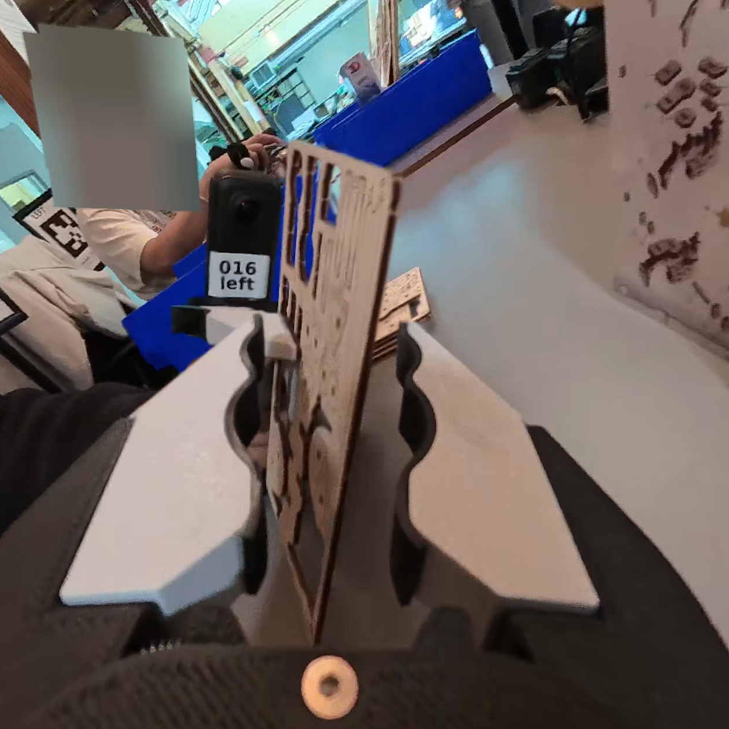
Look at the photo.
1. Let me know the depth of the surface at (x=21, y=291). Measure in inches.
~46 inches.
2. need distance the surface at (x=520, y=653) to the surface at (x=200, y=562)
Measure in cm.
~4 centimetres.
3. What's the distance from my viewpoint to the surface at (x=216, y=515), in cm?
~7 centimetres.
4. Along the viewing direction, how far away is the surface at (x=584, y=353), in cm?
~23 centimetres.
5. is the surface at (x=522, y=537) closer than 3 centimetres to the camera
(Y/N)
N.
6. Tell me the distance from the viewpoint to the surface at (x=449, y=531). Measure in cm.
~7 centimetres.
